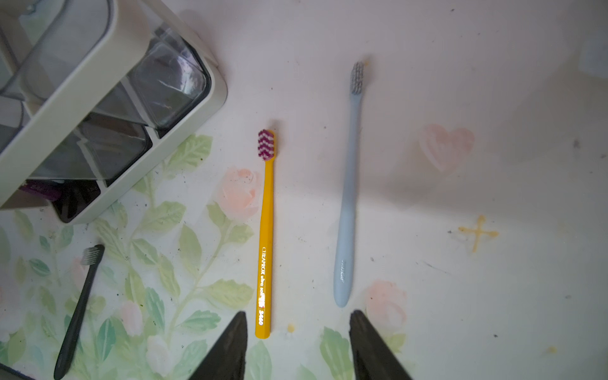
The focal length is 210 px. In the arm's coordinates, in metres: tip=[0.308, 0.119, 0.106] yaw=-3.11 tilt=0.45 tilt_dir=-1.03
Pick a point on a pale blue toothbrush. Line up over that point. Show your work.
Pale blue toothbrush: pixel (345, 248)
Spot straight below the gripper: (324, 250)
Offset right in the picture ≈ 0.018 m
Offset up in the picture ≈ 0.003 m
Picture right, in the arm's axes = (cos(yaw), sin(yaw)) = (cos(-3.11), sin(-3.11)) = (-1.000, -0.032)
Picture up, in the arm's axes = (-sin(yaw), cos(yaw)) = (0.032, -1.000)
Move = offset right × picture right + offset up × picture up = 0.018 × (-1.000, -0.032) + 0.003 × (0.032, -1.000) = (-0.018, -0.004) m
Target = tip + move = (0.308, 0.119) + (-0.018, -0.004) = (0.290, 0.115) m
Distance to move = √((-0.018)² + (-0.004)²) = 0.018 m
Lined up to begin with (within 0.02 m)? 0.018 < 0.02, so yes
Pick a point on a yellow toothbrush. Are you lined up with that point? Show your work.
Yellow toothbrush: pixel (267, 149)
Spot straight below the gripper: (324, 250)
Offset right in the picture ≈ -0.047 m
Offset up in the picture ≈ 0.083 m
Picture right, in the arm's axes = (cos(yaw), sin(yaw)) = (cos(-3.11), sin(-3.11)) = (-1.000, -0.032)
Picture up, in the arm's axes = (-sin(yaw), cos(yaw)) = (0.032, -1.000)
Move = offset right × picture right + offset up × picture up = -0.047 × (-1.000, -0.032) + 0.083 × (0.032, -1.000) = (0.050, -0.081) m
Target = tip + move = (0.308, 0.119) + (0.050, -0.081) = (0.358, 0.038) m
Distance to move = √(0.050² + (-0.081)²) = 0.095 m
Lined up (within 0.02 m)? 0.095 ≥ 0.02, so no
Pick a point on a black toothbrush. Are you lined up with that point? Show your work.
Black toothbrush: pixel (93, 254)
Spot straight below the gripper: (324, 250)
Offset right in the picture ≈ -0.265 m
Offset up in the picture ≈ -0.022 m
Picture right, in the arm's axes = (cos(yaw), sin(yaw)) = (cos(-3.11), sin(-3.11)) = (-1.000, -0.032)
Picture up, in the arm's axes = (-sin(yaw), cos(yaw)) = (0.032, -1.000)
Move = offset right × picture right + offset up × picture up = -0.265 × (-1.000, -0.032) + (-0.022) × (0.032, -1.000) = (0.264, 0.030) m
Target = tip + move = (0.308, 0.119) + (0.264, 0.030) = (0.572, 0.149) m
Distance to move = √(0.264² + 0.030²) = 0.266 m
Lined up (within 0.02 m)? 0.266 ≥ 0.02, so no
